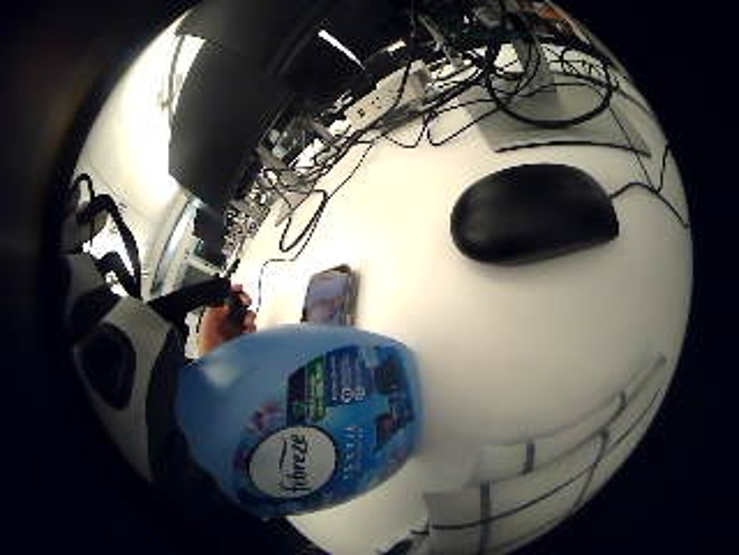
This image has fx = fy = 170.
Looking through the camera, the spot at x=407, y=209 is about 0.152 metres away.
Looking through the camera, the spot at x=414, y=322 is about 0.107 metres away.
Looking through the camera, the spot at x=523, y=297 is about 0.072 metres away.
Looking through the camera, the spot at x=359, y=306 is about 0.141 metres away.
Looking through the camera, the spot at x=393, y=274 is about 0.133 metres away.
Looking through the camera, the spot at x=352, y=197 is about 0.224 metres away.
